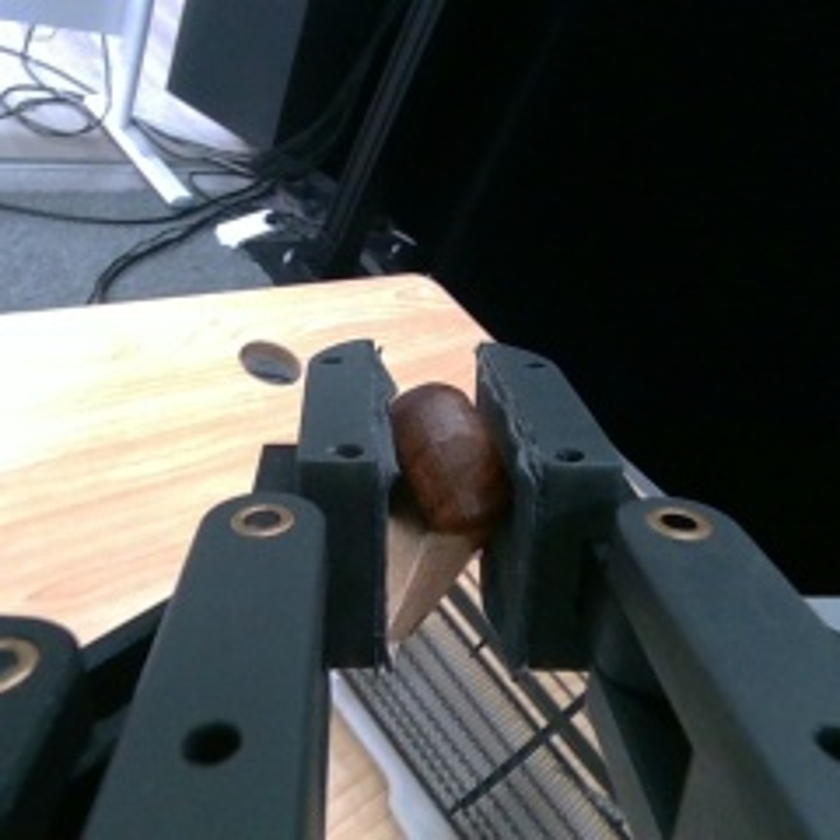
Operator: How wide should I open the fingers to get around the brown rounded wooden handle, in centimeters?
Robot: Approx. 1.2 cm
